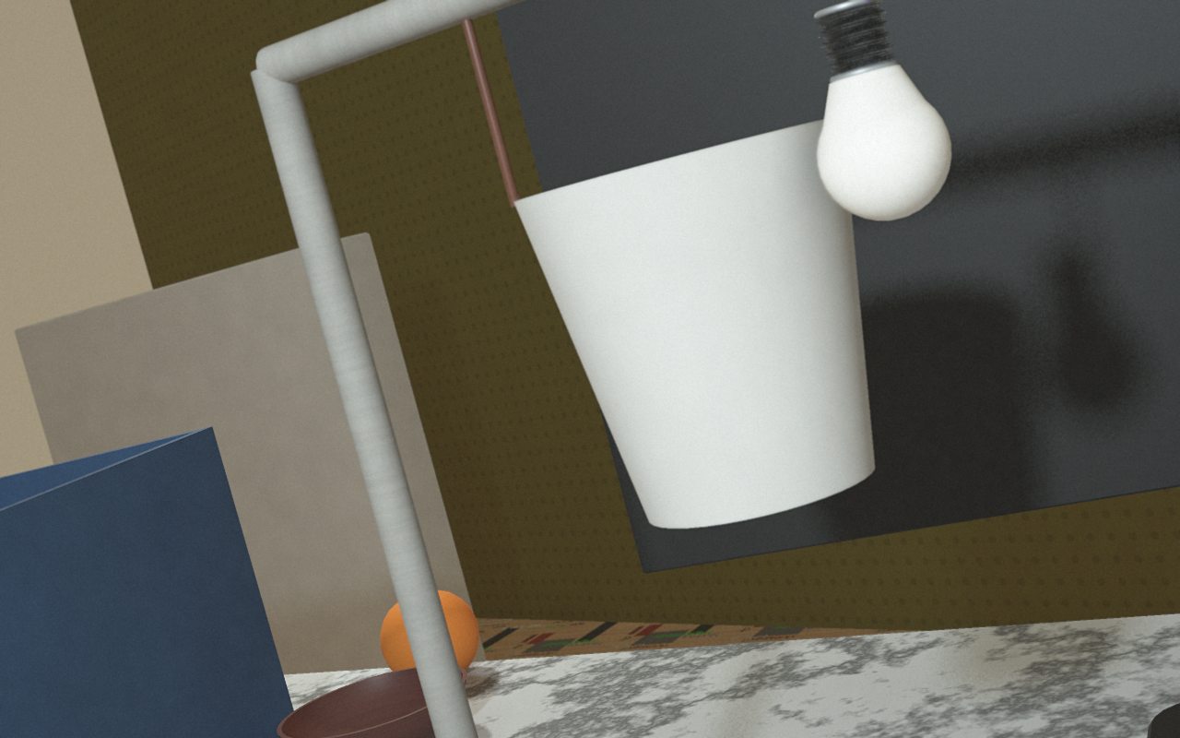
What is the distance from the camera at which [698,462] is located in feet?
1.345

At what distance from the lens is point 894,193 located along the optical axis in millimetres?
375

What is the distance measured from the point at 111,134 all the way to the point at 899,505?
5411 mm

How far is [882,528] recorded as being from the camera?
26.91 inches

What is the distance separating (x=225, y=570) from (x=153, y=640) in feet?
0.327

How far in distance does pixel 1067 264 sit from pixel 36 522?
564 mm

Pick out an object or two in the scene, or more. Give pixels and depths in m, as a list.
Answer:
- bulb (876, 122): 0.373 m

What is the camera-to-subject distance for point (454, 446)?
4.675 metres

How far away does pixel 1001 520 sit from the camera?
333.8cm

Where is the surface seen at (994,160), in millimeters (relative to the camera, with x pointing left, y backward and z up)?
(-160, -639, 83)

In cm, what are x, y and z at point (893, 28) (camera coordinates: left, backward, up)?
(-12.1, -64.4, 13.6)

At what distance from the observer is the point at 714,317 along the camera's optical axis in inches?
15.66

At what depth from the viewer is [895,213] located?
15.02 inches

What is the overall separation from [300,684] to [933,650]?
0.532m

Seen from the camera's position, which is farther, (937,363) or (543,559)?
(543,559)

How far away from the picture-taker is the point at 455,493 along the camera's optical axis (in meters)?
4.728

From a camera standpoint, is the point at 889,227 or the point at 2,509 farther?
the point at 2,509
